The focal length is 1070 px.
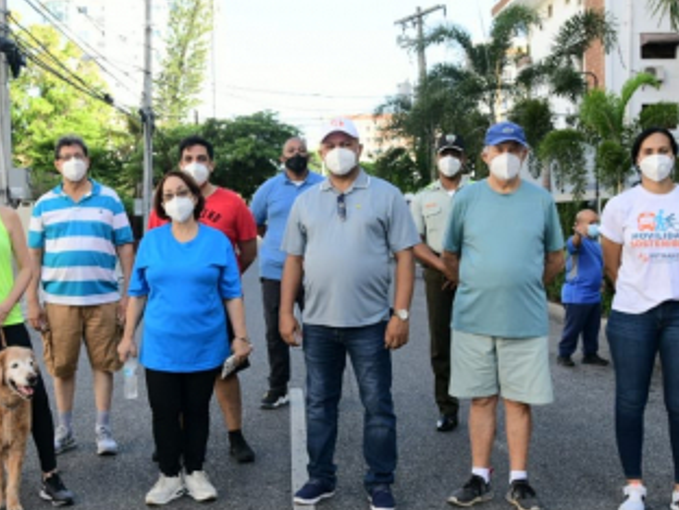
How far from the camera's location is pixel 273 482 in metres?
6.05

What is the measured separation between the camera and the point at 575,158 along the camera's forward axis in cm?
2643

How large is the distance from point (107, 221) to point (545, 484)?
299cm

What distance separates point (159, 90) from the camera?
65.7 meters

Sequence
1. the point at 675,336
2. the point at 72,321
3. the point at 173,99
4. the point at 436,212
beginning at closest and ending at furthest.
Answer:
the point at 675,336 → the point at 72,321 → the point at 436,212 → the point at 173,99

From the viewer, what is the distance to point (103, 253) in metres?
6.47

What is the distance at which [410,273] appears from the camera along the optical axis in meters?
5.60

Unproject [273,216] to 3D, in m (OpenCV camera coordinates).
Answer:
(-0.49, -0.28, 7.90)

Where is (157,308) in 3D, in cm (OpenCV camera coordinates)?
(-95, 28, 556)

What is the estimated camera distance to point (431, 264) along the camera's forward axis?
604 cm

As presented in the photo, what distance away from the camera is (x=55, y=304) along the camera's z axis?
6451 millimetres

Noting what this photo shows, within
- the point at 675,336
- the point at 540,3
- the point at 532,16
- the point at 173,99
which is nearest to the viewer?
the point at 675,336

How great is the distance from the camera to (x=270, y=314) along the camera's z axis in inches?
313

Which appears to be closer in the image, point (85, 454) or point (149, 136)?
point (85, 454)

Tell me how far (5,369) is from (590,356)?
24.4 feet

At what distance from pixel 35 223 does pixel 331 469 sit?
2380 mm

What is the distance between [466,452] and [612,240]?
1898mm

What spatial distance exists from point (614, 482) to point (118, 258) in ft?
10.6

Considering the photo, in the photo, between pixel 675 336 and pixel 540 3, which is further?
pixel 540 3

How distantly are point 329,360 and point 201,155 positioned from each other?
5.99 feet

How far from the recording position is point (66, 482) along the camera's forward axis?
6.06 meters

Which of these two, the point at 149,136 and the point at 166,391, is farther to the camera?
the point at 149,136

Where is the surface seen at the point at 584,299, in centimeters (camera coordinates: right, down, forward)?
(247, 46, 1117)
